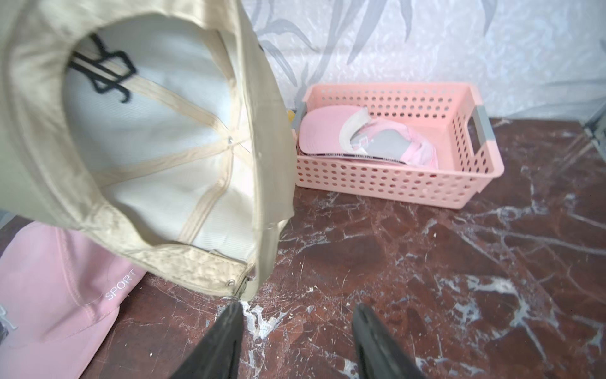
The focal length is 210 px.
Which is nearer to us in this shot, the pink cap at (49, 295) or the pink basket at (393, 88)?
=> pink cap
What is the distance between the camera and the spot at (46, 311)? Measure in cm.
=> 26
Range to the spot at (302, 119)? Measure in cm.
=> 40
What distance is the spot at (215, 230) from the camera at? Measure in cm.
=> 19
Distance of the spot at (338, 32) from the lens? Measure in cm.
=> 44
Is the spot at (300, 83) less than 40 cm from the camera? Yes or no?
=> No
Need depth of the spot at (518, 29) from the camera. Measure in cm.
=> 36
